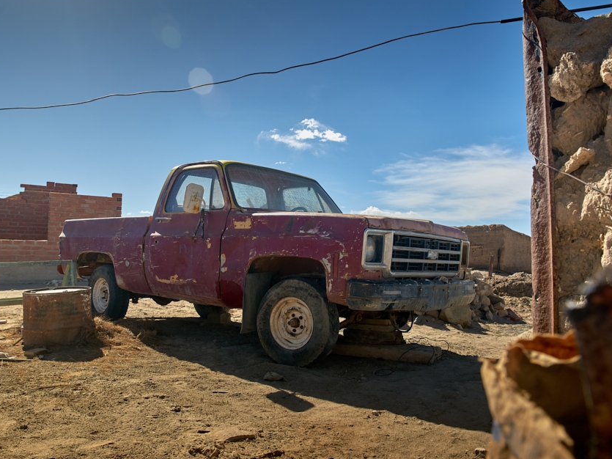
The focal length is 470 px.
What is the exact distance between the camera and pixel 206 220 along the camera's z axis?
517 cm

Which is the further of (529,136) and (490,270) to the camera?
(490,270)

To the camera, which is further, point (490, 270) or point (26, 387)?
point (490, 270)

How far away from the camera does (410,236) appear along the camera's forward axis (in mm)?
4352

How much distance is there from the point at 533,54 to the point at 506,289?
746 cm

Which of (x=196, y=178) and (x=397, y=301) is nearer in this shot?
(x=397, y=301)

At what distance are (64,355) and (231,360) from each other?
5.37 feet

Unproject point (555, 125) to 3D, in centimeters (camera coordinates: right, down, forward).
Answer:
(195, -82, 359)

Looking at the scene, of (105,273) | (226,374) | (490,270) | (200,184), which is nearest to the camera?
(226,374)

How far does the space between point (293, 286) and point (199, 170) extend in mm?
2070

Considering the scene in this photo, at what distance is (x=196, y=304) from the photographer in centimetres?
777

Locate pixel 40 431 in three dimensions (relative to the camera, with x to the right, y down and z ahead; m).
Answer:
(-1.57, 1.19, 2.84)

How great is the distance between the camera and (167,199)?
5833mm

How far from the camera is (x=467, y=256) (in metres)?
5.34

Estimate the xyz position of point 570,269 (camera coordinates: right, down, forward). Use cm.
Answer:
(199, 30, 346)

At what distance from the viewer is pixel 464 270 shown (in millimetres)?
5254

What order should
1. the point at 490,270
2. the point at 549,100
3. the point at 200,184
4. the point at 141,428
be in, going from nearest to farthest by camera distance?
the point at 141,428 → the point at 549,100 → the point at 200,184 → the point at 490,270

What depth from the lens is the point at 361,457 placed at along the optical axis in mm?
2551

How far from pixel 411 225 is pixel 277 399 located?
1.96m

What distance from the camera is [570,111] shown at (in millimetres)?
3509

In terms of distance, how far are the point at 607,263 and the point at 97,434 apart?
3.44 metres

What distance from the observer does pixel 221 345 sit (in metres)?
5.58

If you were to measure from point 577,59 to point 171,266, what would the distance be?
4432mm
